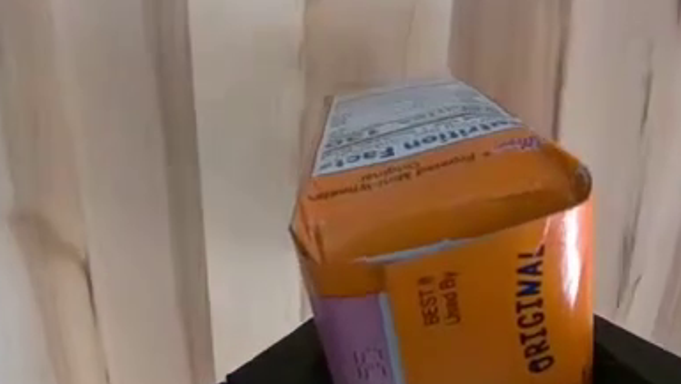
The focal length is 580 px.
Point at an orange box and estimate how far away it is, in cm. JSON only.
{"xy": [443, 215], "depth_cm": 7.1}
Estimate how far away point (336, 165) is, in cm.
8.9
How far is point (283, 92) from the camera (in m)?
0.204
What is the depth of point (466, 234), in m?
0.070
